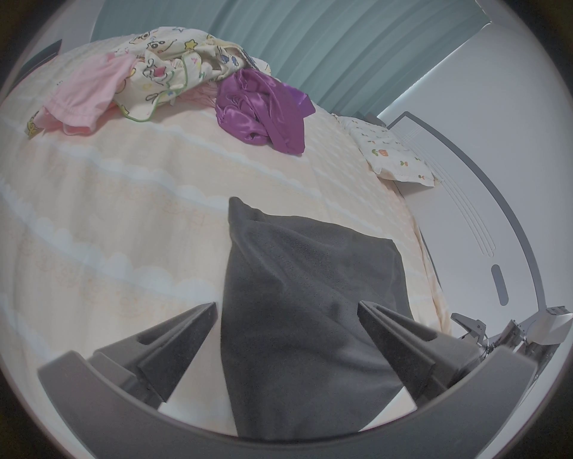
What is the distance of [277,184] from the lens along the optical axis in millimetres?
192

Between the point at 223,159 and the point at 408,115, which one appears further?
the point at 408,115

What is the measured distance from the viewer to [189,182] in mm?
124

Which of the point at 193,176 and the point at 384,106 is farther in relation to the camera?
the point at 384,106

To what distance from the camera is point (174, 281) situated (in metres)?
0.086

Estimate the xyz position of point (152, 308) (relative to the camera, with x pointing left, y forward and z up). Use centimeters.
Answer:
(8.2, 7.0, -4.8)

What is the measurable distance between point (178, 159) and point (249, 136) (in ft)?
0.358

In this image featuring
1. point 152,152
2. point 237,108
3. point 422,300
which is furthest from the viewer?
point 422,300

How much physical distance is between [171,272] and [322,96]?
159.3 centimetres

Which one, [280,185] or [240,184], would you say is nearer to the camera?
[240,184]

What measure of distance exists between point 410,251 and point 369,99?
1.452m

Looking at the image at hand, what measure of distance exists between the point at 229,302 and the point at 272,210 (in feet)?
0.328

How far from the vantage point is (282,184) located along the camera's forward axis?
7.69 inches

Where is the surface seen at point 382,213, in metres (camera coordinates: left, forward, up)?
(-0.274, 0.396, 0.045)

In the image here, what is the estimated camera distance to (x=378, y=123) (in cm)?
100.4

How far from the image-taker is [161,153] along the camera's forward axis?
117 mm

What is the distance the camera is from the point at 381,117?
42.11 inches

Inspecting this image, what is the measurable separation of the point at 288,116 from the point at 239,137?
0.080 metres

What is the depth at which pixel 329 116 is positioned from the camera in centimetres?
80.0

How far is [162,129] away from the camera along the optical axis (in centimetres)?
12.8

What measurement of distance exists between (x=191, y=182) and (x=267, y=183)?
8.5 cm

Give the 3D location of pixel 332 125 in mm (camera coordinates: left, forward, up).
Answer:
(-225, 647, 501)

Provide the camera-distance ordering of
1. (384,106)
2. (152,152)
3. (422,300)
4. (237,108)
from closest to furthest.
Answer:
(152,152) < (237,108) < (422,300) < (384,106)
